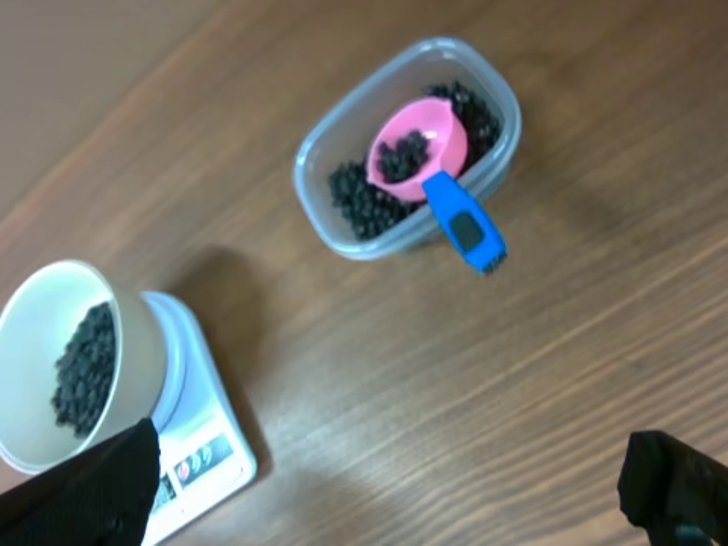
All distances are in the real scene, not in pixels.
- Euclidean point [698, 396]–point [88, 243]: 24.1 in
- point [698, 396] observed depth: 11.4 in
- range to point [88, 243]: 23.1 in
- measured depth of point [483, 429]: 13.6 in
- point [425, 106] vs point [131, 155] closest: point [425, 106]
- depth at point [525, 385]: 13.3 in
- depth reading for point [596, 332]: 12.7 in
